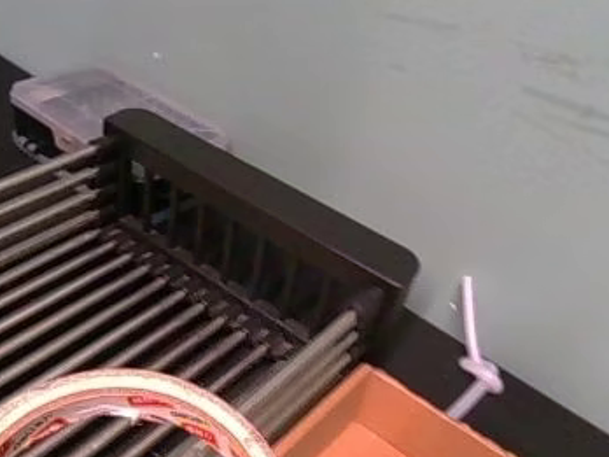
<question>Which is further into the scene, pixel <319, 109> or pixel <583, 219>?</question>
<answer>pixel <319, 109></answer>
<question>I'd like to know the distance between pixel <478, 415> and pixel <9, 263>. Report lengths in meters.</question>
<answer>0.290</answer>
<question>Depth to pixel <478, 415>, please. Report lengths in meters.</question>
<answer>0.390</answer>
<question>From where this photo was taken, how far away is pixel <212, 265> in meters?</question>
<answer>0.443</answer>
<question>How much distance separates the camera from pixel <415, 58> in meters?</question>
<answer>0.405</answer>
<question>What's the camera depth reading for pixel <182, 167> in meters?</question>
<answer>0.395</answer>
